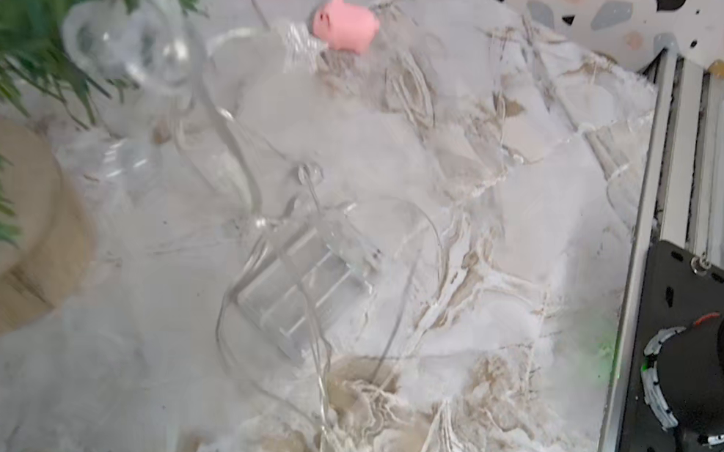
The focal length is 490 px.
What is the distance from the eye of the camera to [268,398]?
0.272 meters

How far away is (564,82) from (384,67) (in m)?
0.162

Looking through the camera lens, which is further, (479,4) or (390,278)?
(479,4)

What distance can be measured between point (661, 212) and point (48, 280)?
0.412 m

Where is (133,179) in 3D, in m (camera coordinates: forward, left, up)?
(0.319, 0.136, 0.026)

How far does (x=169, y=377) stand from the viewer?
270mm

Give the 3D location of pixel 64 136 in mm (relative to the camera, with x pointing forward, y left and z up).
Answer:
(325, 177, 50)

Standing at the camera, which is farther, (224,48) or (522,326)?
(224,48)

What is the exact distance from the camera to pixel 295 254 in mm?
312

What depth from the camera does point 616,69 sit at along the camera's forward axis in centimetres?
43.6

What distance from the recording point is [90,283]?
287 millimetres

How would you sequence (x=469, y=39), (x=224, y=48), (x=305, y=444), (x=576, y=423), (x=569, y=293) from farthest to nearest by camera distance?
(x=469, y=39) → (x=224, y=48) → (x=569, y=293) → (x=576, y=423) → (x=305, y=444)

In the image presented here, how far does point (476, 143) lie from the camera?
1.227 feet

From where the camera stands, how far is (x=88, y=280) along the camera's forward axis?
28.8cm

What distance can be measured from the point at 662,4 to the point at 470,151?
240 millimetres

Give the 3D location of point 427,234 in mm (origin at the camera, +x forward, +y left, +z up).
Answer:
(332, -46, -7)

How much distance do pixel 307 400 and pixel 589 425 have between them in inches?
6.85

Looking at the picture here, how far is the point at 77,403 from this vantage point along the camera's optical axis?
260 mm

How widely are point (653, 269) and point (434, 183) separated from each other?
0.170 metres

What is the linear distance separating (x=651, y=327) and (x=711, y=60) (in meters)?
0.281

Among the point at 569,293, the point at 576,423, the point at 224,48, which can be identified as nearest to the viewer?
the point at 576,423

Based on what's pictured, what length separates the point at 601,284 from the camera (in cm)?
33.6
